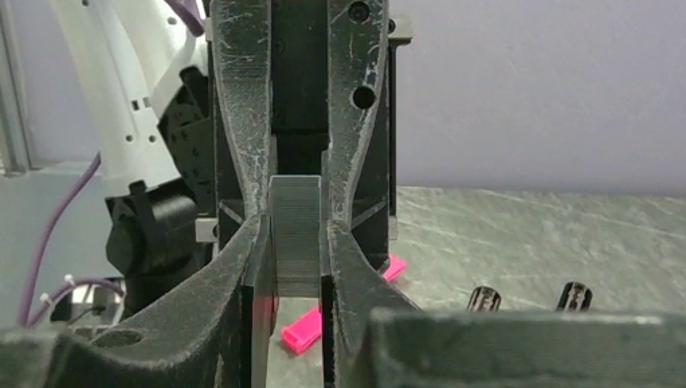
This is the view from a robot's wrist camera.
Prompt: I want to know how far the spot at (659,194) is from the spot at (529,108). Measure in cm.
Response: I get 26cm.

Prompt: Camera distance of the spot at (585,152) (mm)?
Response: It's 831mm away.

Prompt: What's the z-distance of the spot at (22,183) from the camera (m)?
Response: Approximately 0.75m.

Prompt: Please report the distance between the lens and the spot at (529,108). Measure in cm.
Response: Approximately 79cm.

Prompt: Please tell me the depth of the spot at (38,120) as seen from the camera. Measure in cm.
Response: Estimated at 77cm.

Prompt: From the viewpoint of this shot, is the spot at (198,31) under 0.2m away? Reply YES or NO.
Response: NO

